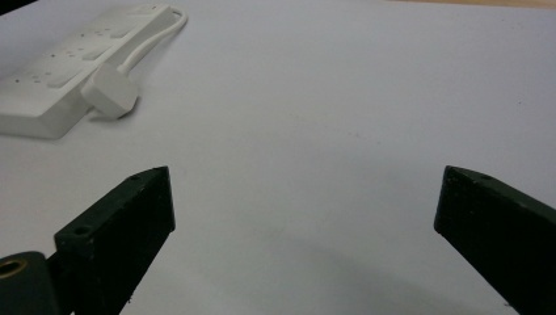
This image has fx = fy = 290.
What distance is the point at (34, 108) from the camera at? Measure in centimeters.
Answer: about 22.0 centimeters
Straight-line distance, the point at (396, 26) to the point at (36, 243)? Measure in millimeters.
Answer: about 343 millimeters
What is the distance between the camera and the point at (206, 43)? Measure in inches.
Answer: about 12.4 inches
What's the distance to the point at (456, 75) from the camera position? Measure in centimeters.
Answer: about 22.5 centimeters
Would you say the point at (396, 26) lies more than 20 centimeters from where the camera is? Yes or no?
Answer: yes
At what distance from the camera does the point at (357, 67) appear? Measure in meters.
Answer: about 0.248 meters
